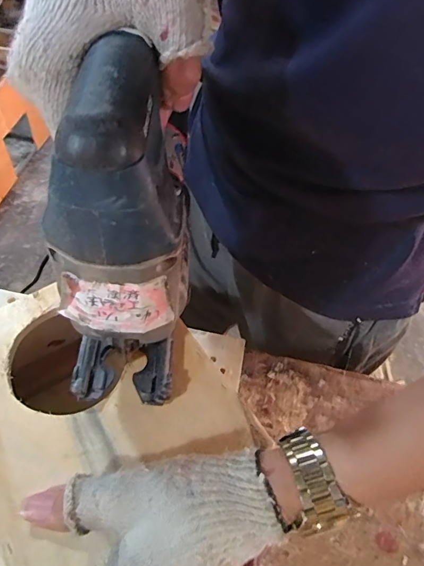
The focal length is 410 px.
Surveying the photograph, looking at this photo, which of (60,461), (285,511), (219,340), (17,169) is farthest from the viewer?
(17,169)

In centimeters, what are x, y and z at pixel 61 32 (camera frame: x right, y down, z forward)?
(-6.3, -10.6, 16.9)

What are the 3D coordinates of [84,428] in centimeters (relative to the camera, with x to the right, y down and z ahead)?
(-8.4, 9.5, 26.7)

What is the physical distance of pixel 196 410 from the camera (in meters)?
0.28

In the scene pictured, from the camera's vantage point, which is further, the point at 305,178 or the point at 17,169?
the point at 17,169

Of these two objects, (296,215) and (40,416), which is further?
(296,215)

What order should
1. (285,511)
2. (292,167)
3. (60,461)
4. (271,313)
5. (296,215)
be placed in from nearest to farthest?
(285,511), (60,461), (292,167), (296,215), (271,313)

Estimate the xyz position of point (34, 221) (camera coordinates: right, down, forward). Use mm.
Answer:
(-644, -223, 1457)

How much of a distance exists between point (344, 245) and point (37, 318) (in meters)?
0.26

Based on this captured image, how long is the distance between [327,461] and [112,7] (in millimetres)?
234

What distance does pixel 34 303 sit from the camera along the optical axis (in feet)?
1.04

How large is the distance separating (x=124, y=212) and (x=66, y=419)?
173mm

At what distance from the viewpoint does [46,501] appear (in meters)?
0.23

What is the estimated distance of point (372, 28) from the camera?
16.5 cm

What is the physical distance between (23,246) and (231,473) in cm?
137.8

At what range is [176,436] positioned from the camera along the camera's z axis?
272 mm

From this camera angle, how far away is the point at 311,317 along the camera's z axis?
456 mm

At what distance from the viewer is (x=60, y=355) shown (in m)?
0.38

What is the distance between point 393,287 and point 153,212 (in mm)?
307

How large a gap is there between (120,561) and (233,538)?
59 mm

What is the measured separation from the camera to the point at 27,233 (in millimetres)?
1436

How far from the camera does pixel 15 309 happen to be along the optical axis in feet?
1.02

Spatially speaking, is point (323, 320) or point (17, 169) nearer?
point (323, 320)
